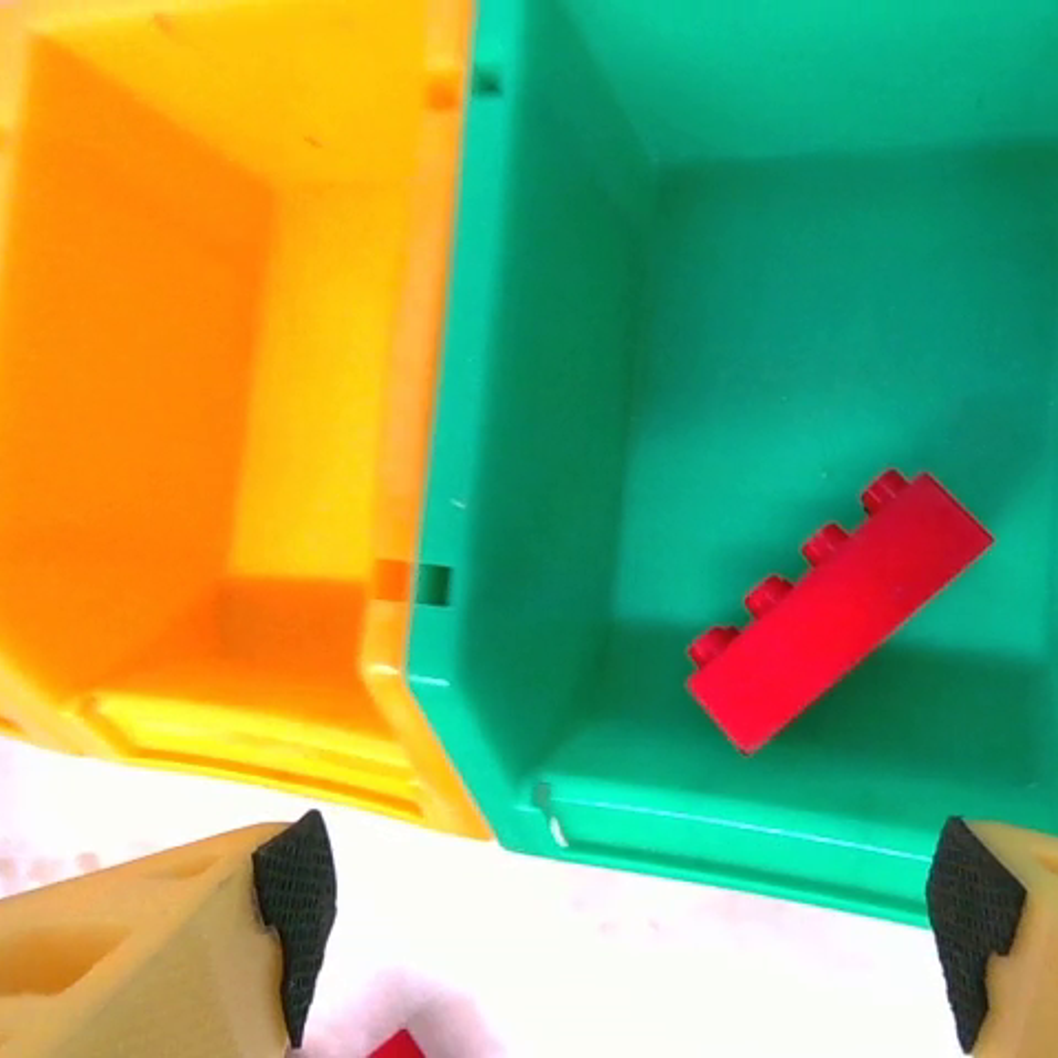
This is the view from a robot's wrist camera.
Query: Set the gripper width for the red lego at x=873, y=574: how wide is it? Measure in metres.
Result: 0.019 metres
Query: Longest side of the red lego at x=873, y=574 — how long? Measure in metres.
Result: 0.063 metres
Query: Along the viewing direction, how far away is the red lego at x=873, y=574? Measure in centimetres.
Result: 16.8 centimetres
